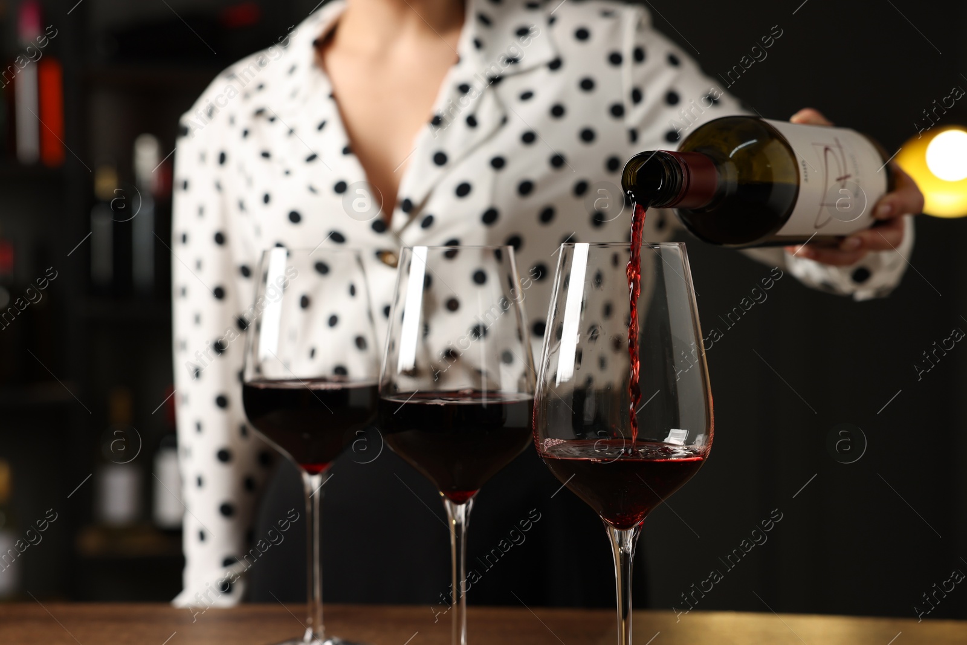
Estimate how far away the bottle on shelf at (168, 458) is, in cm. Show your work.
Endpoints: (170, 390), (170, 528)
Physical size ≈ 33.2 cm
Apparent size = 528 − 390 = 138 px
Focal length ≈ 910 px
Distance from the camera = focal length × physical size / apparent size = 910 × 33.2 / 138 = 218.9 cm
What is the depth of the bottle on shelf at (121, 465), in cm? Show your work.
Endpoints: (119, 387), (118, 526)
Physical size ≈ 34.7 cm
Apparent size = √((119 − 118)² + (526 − 387)²) = 139 px
Distance from the camera = focal length × physical size / apparent size = 910 × 34.7 / 139 = 227.2 cm
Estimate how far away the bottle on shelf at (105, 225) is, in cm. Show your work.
Endpoints: (105, 164), (99, 284)
Physical size ≈ 29.6 cm
Apparent size = √((105 − 99)² + (284 − 164)²) = 120 px
Distance from the camera = focal length × physical size / apparent size = 910 × 29.6 / 120 = 224.5 cm
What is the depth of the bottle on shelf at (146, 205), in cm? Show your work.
Endpoints: (147, 134), (144, 290)
Physical size ≈ 38.1 cm
Apparent size = √((147 − 144)² + (290 − 134)²) = 156 px
Distance from the camera = focal length × physical size / apparent size = 910 × 38.1 / 156 = 222.2 cm
